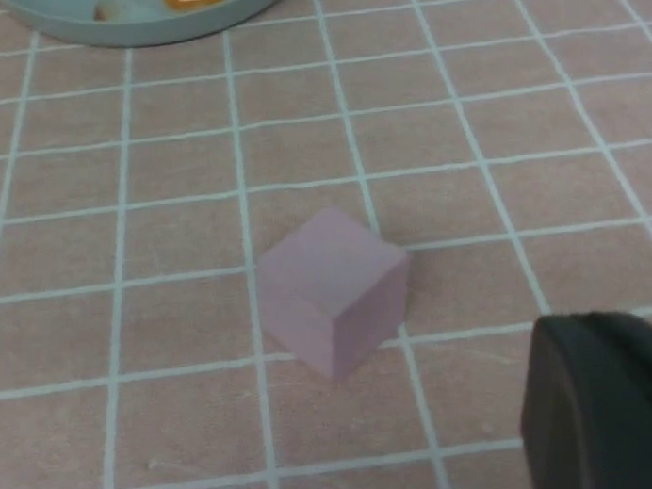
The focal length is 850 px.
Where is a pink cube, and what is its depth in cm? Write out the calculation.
Location: (333, 271)
Opposite edges: (291, 351), (370, 230)
Size in pixels = sqrt((370 - 291)**2 + (351 - 230)**2) = 145 px
True size ~ 4.7 cm
Depth = focal length * true size / size in pixels = 850 * 4.7 / 145 = 27.6 cm
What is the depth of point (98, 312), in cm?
30.0
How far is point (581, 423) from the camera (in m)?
0.087
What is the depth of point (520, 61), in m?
0.386
